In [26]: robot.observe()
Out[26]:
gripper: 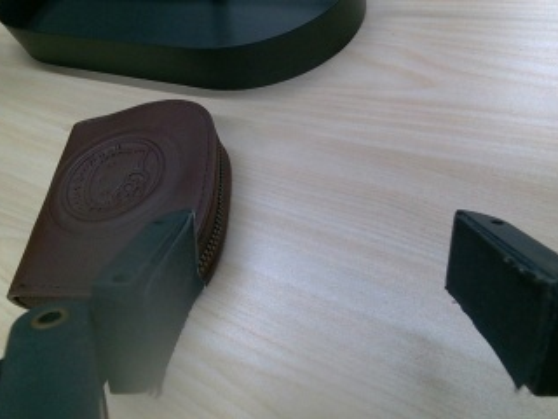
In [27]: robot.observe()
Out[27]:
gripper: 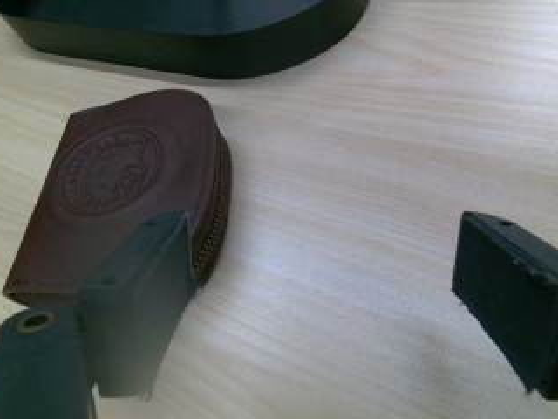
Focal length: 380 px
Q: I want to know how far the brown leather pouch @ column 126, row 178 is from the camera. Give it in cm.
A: 16.2 cm
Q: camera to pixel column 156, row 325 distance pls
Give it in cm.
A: 7.6 cm
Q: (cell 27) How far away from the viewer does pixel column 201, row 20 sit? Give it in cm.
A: 26.2 cm
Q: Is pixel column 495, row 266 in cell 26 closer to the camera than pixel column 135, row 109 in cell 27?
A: yes
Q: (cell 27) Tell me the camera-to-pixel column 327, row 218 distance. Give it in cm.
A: 16.4 cm
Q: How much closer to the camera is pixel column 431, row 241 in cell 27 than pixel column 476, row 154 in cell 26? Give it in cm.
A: 2.4 cm
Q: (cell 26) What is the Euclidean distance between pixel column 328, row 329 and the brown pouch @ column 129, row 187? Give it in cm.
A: 10.3 cm
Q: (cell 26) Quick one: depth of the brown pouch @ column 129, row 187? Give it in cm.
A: 16.7 cm
